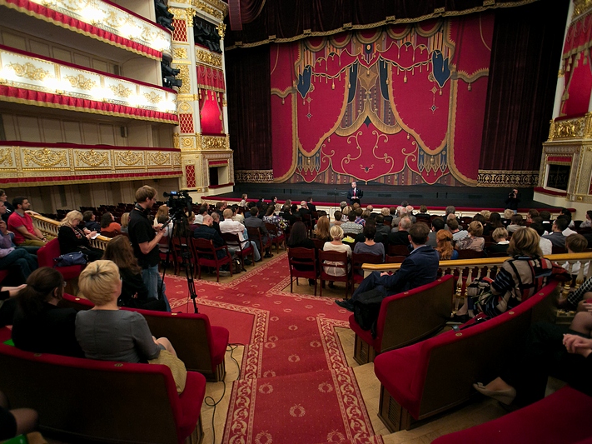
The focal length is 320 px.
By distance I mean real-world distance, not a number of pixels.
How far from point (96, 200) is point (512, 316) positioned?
11971mm

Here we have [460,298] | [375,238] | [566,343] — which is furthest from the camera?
[375,238]

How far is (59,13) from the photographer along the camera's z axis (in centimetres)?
768

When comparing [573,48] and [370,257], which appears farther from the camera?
[573,48]

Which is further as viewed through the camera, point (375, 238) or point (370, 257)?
point (375, 238)

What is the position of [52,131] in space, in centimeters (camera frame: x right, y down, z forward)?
(-732, -273, 937)

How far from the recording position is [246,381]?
2413 mm

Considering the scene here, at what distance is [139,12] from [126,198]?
6385 millimetres

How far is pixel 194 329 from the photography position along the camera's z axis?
86.2 inches

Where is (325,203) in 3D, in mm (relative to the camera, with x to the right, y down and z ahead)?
(887, -566, 9994)

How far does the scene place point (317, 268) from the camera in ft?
15.1

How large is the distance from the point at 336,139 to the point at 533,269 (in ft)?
40.6

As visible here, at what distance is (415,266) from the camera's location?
2622 millimetres

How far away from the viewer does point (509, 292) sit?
225 cm

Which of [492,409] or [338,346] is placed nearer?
[492,409]

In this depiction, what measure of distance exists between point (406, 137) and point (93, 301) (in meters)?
13.2

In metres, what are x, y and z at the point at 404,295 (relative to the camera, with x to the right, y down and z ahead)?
(0.83, 0.56, 2.50)

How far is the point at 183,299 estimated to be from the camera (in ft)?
13.9

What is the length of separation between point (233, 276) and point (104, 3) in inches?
351

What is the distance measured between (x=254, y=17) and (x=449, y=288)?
40.9 ft

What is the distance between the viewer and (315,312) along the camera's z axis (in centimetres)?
391

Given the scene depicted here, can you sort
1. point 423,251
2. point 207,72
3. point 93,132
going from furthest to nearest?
point 207,72
point 93,132
point 423,251

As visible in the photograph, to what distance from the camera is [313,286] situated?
4.86 meters
